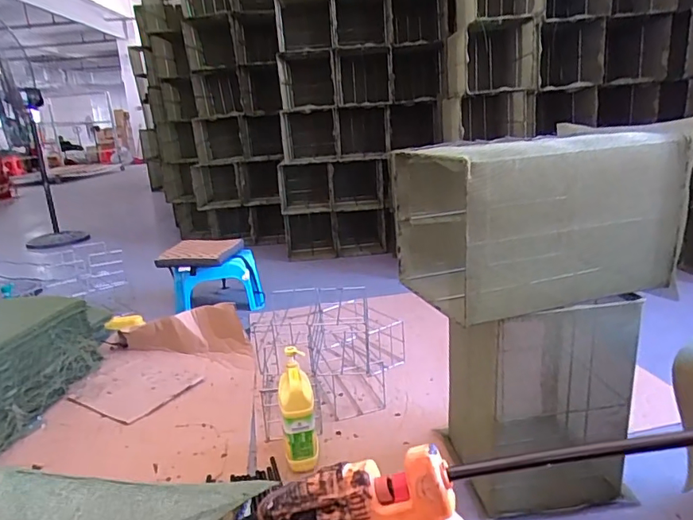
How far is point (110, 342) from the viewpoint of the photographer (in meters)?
1.78

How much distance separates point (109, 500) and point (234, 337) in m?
1.20

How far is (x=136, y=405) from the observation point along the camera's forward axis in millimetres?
1398

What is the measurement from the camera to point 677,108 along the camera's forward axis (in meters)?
2.14

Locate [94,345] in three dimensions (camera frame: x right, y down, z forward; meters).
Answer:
(-0.804, 0.273, 1.594)

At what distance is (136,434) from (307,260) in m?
1.43

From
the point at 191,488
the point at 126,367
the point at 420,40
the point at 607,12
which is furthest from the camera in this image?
the point at 420,40

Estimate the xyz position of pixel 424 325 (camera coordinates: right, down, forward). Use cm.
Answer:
(27.0, 22.7, 174.6)

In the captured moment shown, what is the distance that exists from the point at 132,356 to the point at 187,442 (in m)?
0.58

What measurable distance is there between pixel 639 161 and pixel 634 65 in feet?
5.68

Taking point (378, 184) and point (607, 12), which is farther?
point (378, 184)

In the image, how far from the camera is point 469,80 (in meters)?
2.18

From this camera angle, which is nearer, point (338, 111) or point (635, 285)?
point (635, 285)

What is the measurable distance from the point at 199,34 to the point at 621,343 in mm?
2521

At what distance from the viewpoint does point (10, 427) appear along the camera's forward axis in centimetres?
123.6

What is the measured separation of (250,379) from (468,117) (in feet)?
4.85

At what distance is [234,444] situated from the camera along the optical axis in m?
1.23

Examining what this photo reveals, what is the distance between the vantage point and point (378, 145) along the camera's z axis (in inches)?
107.37

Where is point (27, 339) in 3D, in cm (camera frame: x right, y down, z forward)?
(-87.7, 21.9, 136.8)

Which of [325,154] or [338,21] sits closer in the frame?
[338,21]

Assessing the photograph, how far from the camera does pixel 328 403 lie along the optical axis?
136.5 centimetres

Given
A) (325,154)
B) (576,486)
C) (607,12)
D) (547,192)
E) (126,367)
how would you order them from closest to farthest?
1. (547,192)
2. (576,486)
3. (126,367)
4. (607,12)
5. (325,154)

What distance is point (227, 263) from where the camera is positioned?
197.3cm
